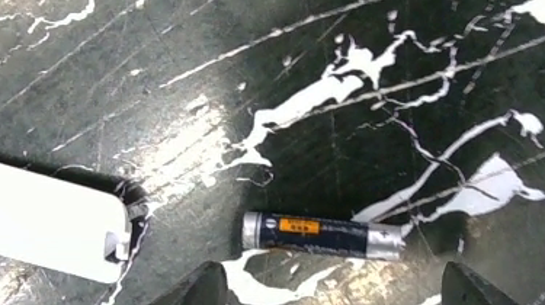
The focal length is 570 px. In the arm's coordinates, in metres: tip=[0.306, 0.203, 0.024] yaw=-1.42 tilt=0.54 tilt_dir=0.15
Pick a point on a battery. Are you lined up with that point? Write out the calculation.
Battery: at (313, 234)
Going straight down, the gripper lands at: (336, 256)
Gap right in the picture ≈ -0.005 m
Gap up in the picture ≈ 0.011 m
Picture right, in the arm's axes = (cos(yaw), sin(yaw)) = (cos(-1.42), sin(-1.42)) = (0.150, -0.989)
Picture up, in the arm's axes = (-sin(yaw), cos(yaw)) = (0.989, 0.150)
Move = gap right × picture right + gap up × picture up = -0.005 × (0.150, -0.989) + 0.011 × (0.989, 0.150) = (0.010, 0.007) m
New position = tip + move = (0.306, 0.203) + (0.010, 0.007) = (0.316, 0.210) m
Length of the move = √(0.010² + 0.007²) = 0.012 m
Lined up (within 0.02 m)? 0.012 < 0.02, so yes
